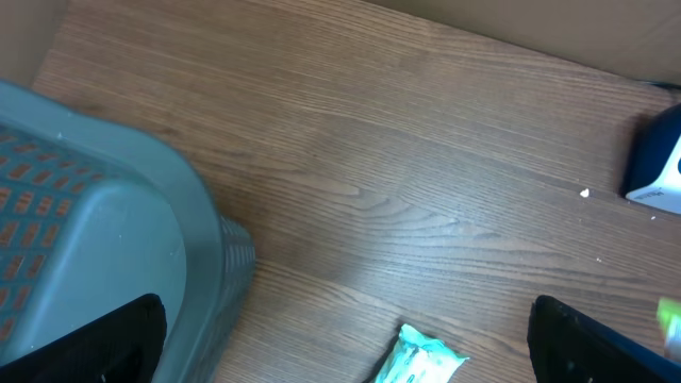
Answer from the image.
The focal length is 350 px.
Q1. What's the left-right and up-down distance between where the gripper is pointing and the teal packet at (x=421, y=362)?
A1. Right: 3.6 in, then down: 10.6 in

Q2. remaining gripper advance to the teal packet at (x=421, y=362)?
A2. 7.6 in

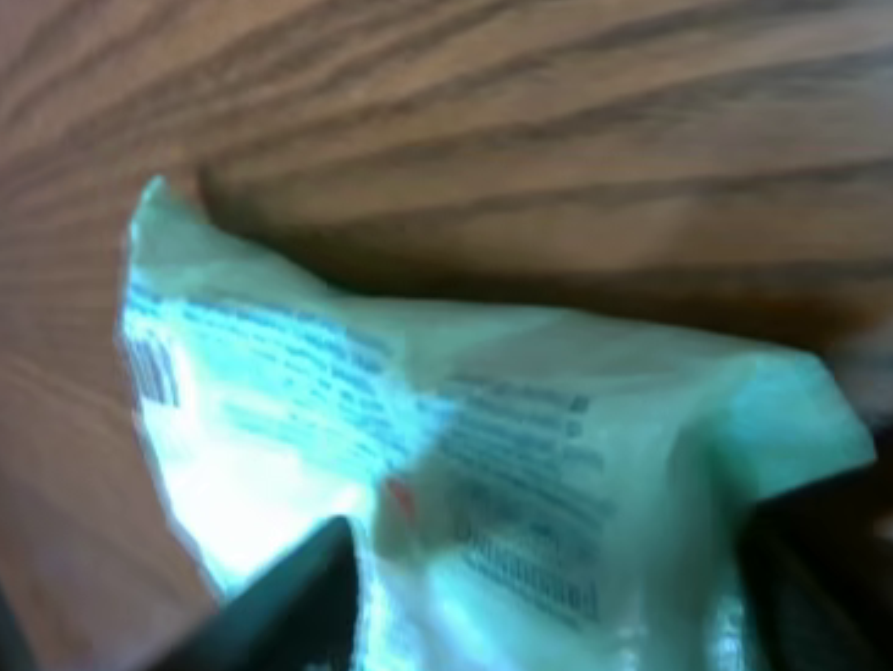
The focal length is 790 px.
Q3. What's the left-right and up-down distance between where the gripper is pointing and the light green packet at (x=542, y=447)?
A3. Left: 0.0 in, then up: 0.8 in

